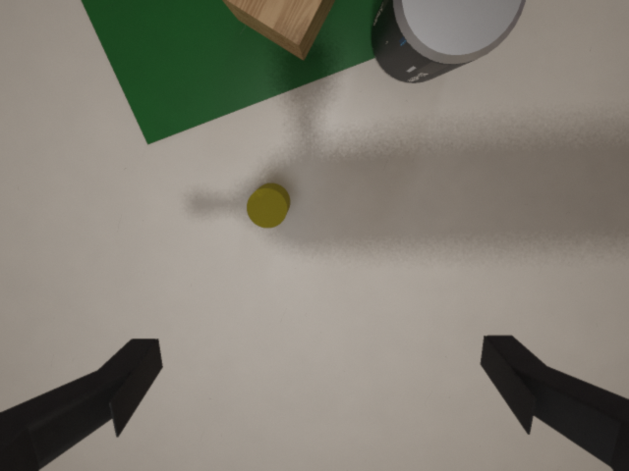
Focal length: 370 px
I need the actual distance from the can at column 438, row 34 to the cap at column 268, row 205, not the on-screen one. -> 17.9 cm
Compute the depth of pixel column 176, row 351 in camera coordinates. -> 40.3 cm
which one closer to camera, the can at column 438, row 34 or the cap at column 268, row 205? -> the can
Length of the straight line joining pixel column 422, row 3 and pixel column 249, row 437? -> 44.9 cm
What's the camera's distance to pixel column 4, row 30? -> 31.7 cm
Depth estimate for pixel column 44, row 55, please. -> 32.2 cm
